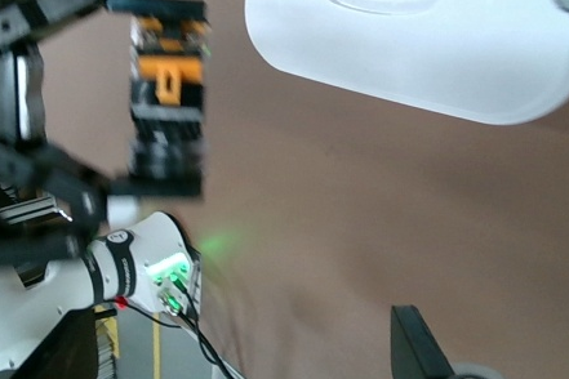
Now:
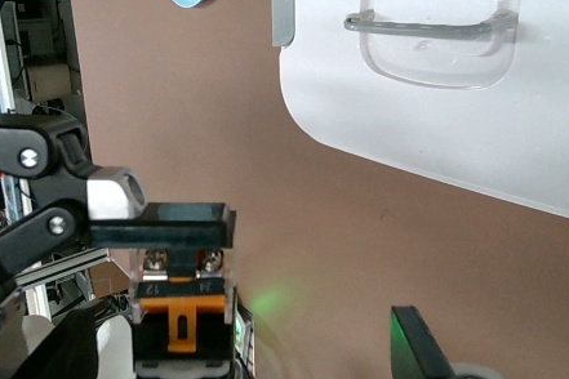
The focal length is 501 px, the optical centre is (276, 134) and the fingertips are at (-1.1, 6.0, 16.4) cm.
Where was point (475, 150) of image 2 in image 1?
[411, 67]
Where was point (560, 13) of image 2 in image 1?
out of view
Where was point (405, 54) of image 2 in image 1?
out of view
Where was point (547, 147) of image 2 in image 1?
[470, 62]
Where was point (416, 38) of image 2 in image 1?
out of view
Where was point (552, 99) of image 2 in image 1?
[475, 21]
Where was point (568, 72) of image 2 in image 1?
out of view
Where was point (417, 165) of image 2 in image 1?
[362, 84]
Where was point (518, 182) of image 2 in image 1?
[445, 93]
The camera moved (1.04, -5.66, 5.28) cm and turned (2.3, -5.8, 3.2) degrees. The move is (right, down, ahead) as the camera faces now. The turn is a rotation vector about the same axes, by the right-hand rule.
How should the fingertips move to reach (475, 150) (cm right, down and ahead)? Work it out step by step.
Match in image 1: (411, 67)
Lens distortion: small
Without the rotation = (411, 67) rotated by (-2.3, 5.8, -3.2) degrees = (463, 76)
Shift in y = 76 - 150 = -74 px
Pixels from centre = 76 - 134 = -58 px
Depth = (focal length * move down - pixels from centre * move ahead) / shift = (501 * (-5.66) - (-58) * 5.28) / (-74) = (-2835.66 - (-306.24)) / (-74) = -2529.42 / (-74) = 34.2 cm
Right of the camera = (x - centre x) * depth / focal length = (475 - 276) * 34.2 / 501 = 13.6 cm
Down from the camera = (y - centre y) * depth / focal length = (150 - 134) * 34.2 / 501 = 1.1 cm
Offset = (right, down, depth) - fingertips = (13.6, 1.1, 34.2) - (-1.1, 6.0, 16.4) = (14.7, -4.9, 17.8) cm
Is that point where the fingertips would close? no
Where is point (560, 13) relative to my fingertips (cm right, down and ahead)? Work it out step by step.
Match in image 1: out of view, so can't triangulate
Estimated depth: about 28.4 cm
Right of the camera: about 16.3 cm
Down from the camera: about -7.0 cm
Offset = (right, down, depth) - fingertips = (16.3, -7.0, 28.4) - (-1.1, 6.0, 16.4) = (17.4, -13.0, 12.0) cm
Is that point where the fingertips would close? no
